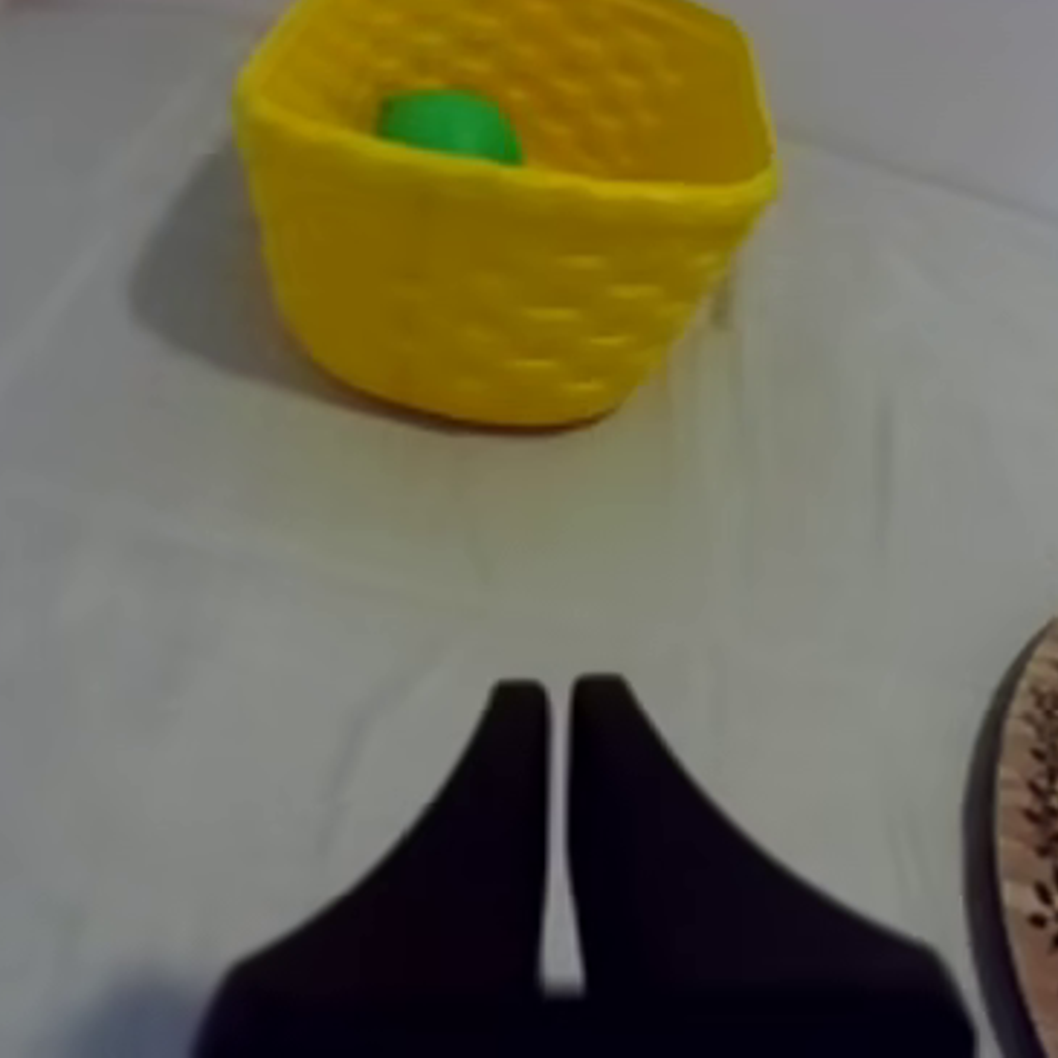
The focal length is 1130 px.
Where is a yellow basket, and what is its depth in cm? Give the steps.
Pixel: (494, 288)
Opposite edges: (253, 197), (769, 197)
Apparent size = 769 - 253 = 516 px
Actual size: about 17.5 cm
Depth = focal length * actual size / apparent size = 1130 * 17.5 / 516 = 38.3 cm
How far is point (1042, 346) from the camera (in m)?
0.549
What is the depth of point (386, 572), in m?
0.373
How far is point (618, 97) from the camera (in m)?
0.516
